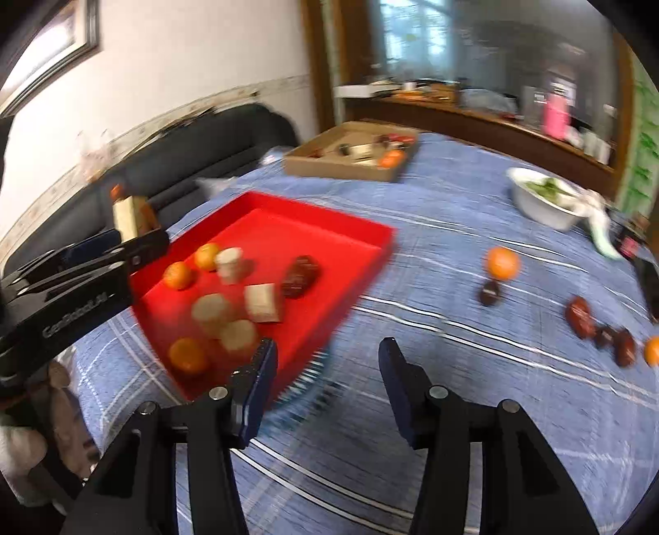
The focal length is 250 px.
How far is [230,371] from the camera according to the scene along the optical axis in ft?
0.609

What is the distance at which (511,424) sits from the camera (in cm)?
5.2

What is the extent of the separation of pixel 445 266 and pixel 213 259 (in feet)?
0.831

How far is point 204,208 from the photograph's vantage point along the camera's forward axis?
1.290 ft

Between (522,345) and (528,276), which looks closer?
(522,345)

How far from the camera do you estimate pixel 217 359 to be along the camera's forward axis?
7.67 inches

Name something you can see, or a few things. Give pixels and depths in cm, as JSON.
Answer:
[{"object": "blue checked tablecloth", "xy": [452, 255], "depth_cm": 25.4}, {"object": "dark fruit", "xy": [489, 293], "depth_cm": 19.5}]

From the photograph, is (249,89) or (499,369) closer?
(499,369)

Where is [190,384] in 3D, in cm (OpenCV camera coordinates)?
(-11.5, 9.0, 17.4)

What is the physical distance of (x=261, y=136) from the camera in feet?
3.614

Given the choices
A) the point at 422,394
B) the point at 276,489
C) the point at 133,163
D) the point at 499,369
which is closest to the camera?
the point at 422,394

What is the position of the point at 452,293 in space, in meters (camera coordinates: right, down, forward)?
(0.118, 0.016, 0.219)

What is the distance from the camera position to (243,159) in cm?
108.1

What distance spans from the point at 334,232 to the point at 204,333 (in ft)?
0.601

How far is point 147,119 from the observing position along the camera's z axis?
83.9 centimetres

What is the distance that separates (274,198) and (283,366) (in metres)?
0.240

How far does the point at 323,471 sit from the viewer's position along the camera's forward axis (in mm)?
127

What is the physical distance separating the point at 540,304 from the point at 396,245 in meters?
0.179
